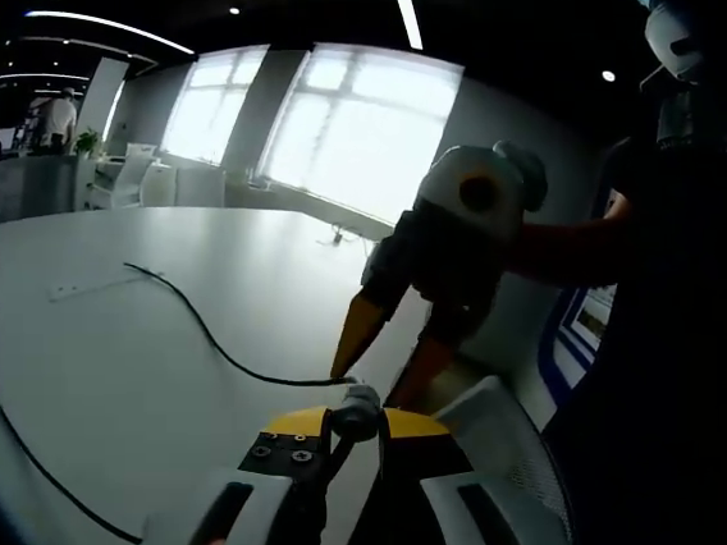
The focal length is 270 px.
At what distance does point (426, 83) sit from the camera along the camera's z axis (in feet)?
7.21

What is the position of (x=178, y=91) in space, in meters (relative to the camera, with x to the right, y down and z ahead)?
(-3.254, -3.346, 3.185)

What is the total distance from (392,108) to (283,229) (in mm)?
1876

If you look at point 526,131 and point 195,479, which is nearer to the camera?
point 195,479

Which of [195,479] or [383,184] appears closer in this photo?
[195,479]

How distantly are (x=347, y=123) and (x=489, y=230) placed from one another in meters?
2.83

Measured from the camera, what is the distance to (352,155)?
2573 mm

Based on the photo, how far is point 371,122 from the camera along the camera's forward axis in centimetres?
245.4

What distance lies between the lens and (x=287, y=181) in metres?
2.84

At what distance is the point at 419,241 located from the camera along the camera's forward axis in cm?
18.1

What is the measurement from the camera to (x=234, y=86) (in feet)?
9.52

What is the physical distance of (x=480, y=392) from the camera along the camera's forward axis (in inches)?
11.75

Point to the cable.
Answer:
(204,328)

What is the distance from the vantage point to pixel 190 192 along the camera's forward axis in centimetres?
151.6

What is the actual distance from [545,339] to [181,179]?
296.0 cm

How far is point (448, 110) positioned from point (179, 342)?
2730mm

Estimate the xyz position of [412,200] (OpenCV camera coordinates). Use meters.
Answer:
(0.464, -0.683, 2.461)

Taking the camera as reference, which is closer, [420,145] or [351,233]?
[351,233]
